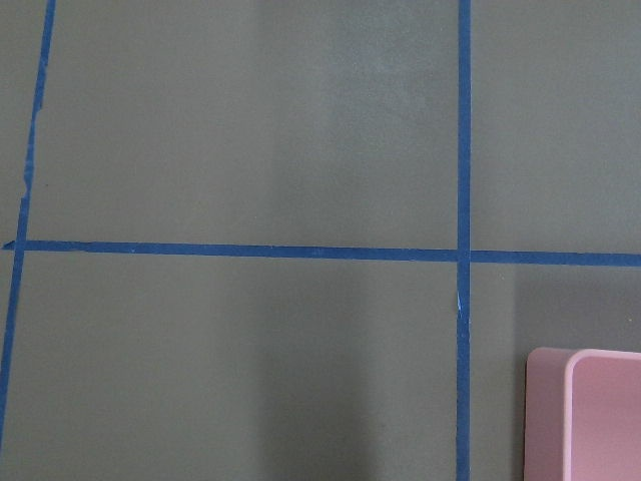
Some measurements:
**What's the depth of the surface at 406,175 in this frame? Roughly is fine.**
16 inches

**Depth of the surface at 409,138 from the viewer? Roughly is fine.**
16 inches

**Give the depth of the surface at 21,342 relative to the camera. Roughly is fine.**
17 inches

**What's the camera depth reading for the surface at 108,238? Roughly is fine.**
17 inches

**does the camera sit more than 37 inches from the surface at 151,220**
No

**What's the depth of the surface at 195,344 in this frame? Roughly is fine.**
16 inches

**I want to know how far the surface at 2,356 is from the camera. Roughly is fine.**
17 inches

